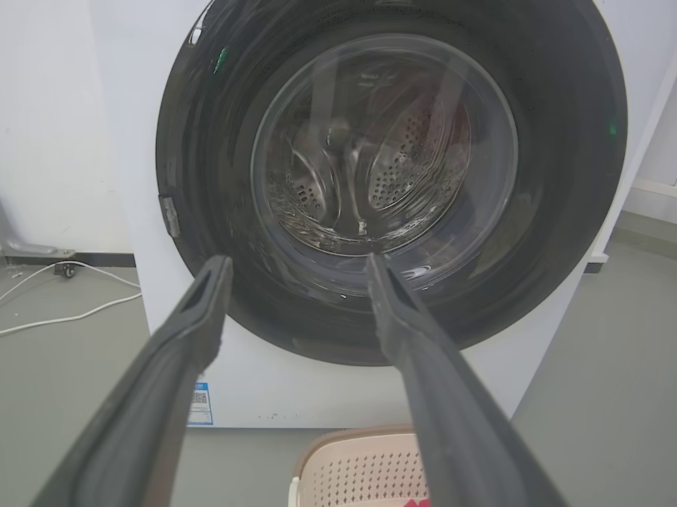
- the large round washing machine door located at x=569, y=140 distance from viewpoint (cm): 36.5
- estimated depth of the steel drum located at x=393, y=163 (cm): 45.9
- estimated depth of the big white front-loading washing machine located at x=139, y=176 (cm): 37.1
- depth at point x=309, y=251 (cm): 49.1
